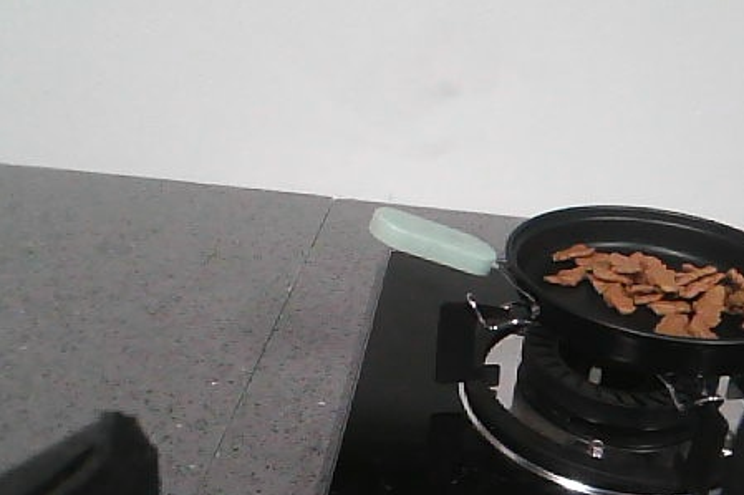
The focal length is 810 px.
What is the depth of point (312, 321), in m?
0.525
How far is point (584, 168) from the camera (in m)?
0.693
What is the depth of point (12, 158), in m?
0.698
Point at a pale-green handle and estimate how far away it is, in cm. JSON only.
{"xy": [415, 235], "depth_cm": 37.6}
